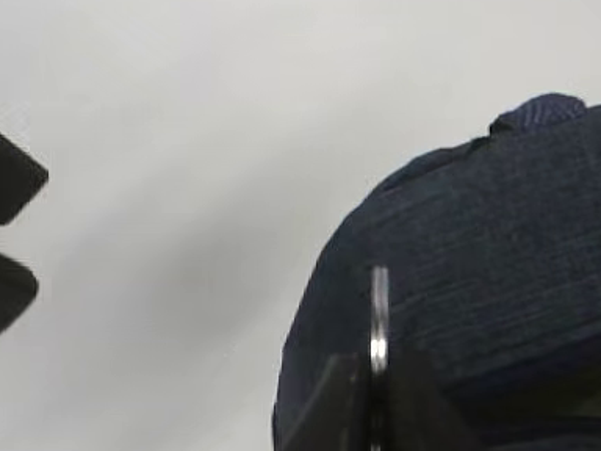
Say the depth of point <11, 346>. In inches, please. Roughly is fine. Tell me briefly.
The range from the camera to point <11, 346> is 17 in.
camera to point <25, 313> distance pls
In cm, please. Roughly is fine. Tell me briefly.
The depth of point <25, 313> is 44 cm.
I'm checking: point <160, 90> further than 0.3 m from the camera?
yes
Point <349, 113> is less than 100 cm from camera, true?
yes
